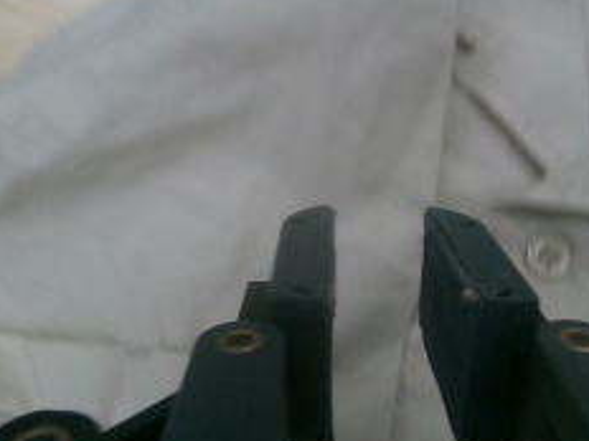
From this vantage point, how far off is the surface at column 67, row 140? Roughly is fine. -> 6 inches
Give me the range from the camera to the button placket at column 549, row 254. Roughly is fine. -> 5 inches
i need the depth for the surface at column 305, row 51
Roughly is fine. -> 5 inches
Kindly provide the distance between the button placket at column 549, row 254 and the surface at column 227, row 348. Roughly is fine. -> 4 inches
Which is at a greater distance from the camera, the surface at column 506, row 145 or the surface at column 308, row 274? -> the surface at column 506, row 145
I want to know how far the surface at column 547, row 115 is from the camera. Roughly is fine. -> 6 inches
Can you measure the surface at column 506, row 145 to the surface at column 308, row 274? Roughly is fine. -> 4 inches
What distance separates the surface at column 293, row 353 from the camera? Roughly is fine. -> 3 inches
